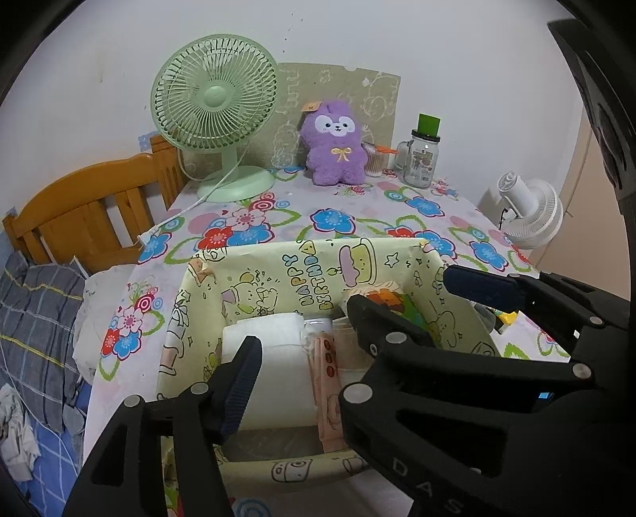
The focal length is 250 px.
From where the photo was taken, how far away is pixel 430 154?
0.493 meters

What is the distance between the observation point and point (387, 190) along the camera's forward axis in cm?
51.7

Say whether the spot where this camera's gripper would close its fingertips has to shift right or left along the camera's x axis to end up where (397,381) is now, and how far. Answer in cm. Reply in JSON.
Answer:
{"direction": "right", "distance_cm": 2.4}

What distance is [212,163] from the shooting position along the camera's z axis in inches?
21.40

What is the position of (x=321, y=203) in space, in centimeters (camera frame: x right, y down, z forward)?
(0.2, -14.2, 44.9)

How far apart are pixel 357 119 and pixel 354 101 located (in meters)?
0.051

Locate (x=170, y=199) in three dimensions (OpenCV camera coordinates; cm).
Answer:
(-39.4, -20.7, 53.3)

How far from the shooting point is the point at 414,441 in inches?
1.71

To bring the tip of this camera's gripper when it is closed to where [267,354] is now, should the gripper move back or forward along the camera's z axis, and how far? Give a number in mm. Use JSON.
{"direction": "forward", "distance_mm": 39}

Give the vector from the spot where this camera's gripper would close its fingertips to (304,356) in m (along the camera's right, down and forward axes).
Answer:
(-0.011, 0.022, 0.040)

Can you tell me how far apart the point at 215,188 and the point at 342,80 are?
40.9cm

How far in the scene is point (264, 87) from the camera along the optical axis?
0.982ft

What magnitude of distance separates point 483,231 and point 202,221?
557mm

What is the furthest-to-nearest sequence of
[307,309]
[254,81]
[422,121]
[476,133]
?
1. [476,133]
2. [422,121]
3. [254,81]
4. [307,309]

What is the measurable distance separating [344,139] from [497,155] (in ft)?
2.137

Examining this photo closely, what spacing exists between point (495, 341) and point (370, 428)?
279 millimetres

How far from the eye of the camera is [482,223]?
0.454 metres

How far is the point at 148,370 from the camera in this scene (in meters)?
0.192

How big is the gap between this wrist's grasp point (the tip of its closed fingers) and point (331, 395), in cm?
5.7

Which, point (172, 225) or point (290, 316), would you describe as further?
point (172, 225)

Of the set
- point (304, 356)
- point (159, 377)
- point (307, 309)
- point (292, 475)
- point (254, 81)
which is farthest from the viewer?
point (254, 81)

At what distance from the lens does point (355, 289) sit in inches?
8.54

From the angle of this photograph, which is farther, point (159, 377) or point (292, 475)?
point (159, 377)

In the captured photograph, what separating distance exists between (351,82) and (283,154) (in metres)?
0.267

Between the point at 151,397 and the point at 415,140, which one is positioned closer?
the point at 151,397

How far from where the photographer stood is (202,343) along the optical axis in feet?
0.502

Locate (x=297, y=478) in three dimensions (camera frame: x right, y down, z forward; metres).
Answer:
(-0.009, 0.080, 0.073)
